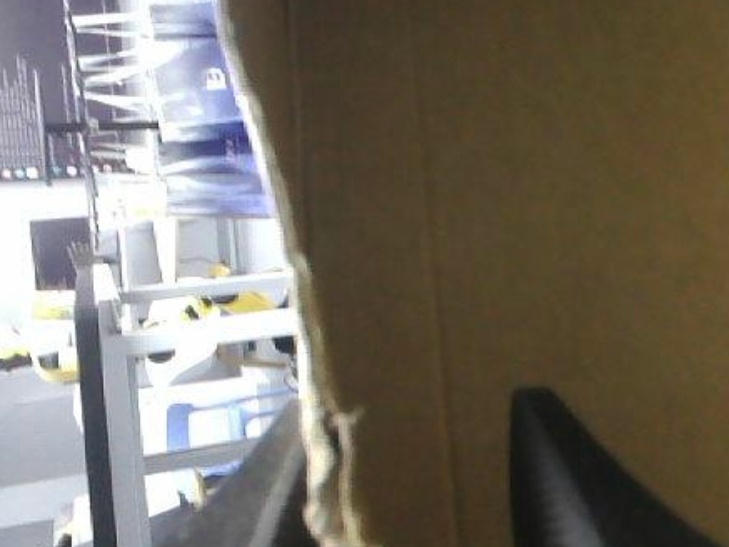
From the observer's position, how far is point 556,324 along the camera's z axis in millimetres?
144

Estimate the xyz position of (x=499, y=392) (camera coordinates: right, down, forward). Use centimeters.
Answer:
(2.3, 2.0, 14.1)

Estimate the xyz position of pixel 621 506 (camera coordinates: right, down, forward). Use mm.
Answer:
(26, 24, 84)

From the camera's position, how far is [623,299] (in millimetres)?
145

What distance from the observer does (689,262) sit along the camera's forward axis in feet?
0.48

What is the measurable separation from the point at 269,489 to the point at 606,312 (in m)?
0.08

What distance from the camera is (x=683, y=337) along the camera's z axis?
14.5 cm

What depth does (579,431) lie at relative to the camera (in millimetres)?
100

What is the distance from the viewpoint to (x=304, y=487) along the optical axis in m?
0.09

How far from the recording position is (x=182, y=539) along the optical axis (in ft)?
0.27

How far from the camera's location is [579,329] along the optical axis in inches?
5.67

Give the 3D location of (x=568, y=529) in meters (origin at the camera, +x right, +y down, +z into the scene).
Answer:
(0.021, 0.026, 0.085)

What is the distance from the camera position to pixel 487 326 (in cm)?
14.2
